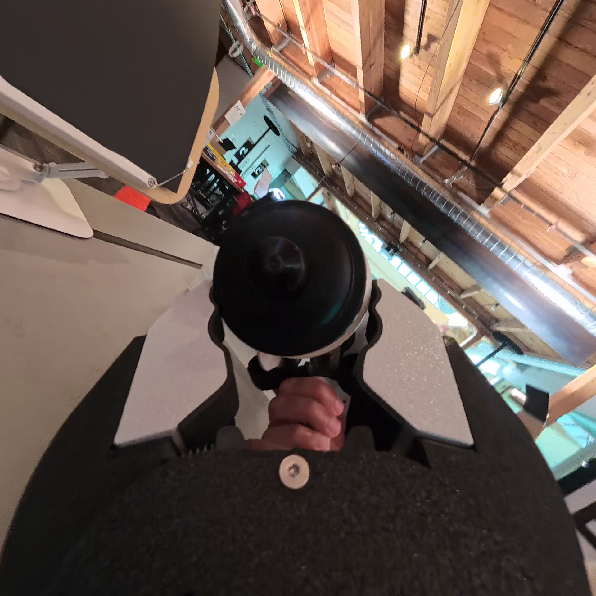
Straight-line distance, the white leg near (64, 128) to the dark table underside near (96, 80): 7cm.
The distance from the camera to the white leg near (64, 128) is 24cm.
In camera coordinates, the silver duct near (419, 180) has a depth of 358cm.
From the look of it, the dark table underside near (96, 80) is 26cm from the camera.
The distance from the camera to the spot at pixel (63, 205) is 37cm.
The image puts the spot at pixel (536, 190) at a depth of 305cm.
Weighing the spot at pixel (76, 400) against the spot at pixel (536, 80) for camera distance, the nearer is the spot at pixel (76, 400).
